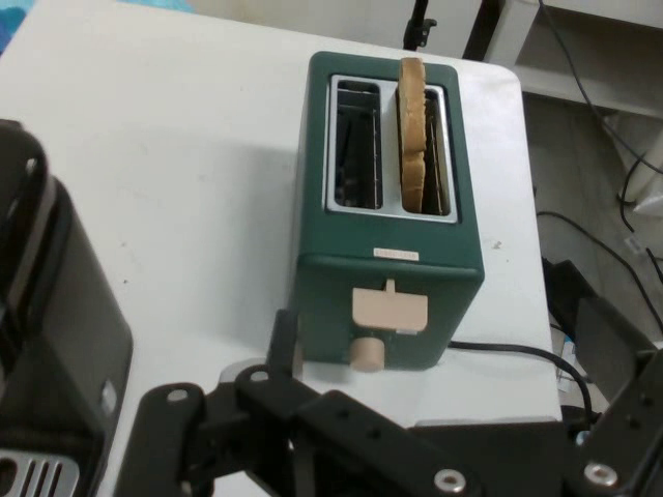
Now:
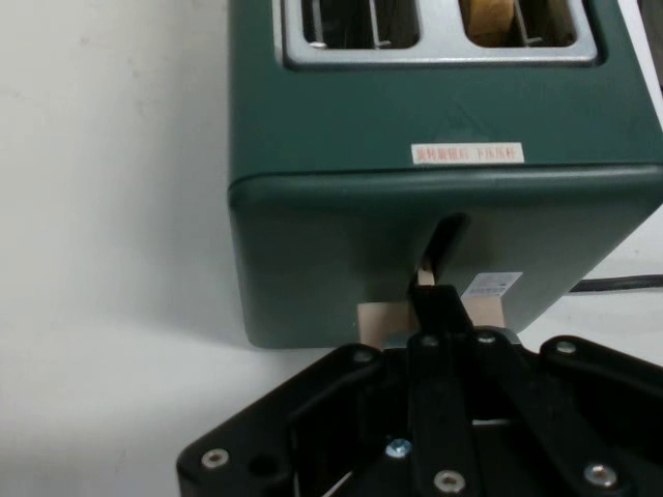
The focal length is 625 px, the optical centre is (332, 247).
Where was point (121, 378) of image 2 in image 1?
[206, 367]
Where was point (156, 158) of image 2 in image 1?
[235, 248]
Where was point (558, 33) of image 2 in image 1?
[442, 210]
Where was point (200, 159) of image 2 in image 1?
[260, 252]
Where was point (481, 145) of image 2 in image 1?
[402, 251]
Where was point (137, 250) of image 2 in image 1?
[220, 298]
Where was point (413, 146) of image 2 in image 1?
[374, 248]
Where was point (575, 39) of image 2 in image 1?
[449, 213]
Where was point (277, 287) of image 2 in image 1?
[306, 311]
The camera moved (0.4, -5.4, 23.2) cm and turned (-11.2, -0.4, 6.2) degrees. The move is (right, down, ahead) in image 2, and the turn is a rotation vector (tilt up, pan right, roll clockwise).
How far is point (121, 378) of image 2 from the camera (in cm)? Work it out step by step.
Same point in image 1: (206, 367)
Lens distortion: small
Without the rotation = (206, 367) rotated by (11.2, 0.4, -6.2) degrees = (220, 256)
Disparity in y = 256 - 378 = -122 px
Pixels from centre = 256 - 247 = 9 px
Depth = (focal length * move down - pixels from centre * move ahead) / disparity = (625 * (-5.4) - 9 * 23.2) / (-122) = (-3375 - 208.8) / (-122) = -3583.8 / (-122) = 29.4 cm
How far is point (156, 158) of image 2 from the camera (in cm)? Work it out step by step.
Same point in image 1: (235, 248)
Lens distortion: small
Without the rotation = (235, 248) rotated by (11.2, 0.4, -6.2) degrees = (232, 135)
Disparity in x = 232 - 156 = 76 px
Pixels from centre = 232 - 332 = -100 px
Depth = (focal length * move right - pixels from centre * move ahead) / disparity = (625 * 0.4 - (-100) * 23.2) / 76 = (250 - (-2320)) / 76 = 2570 / 76 = 33.8 cm
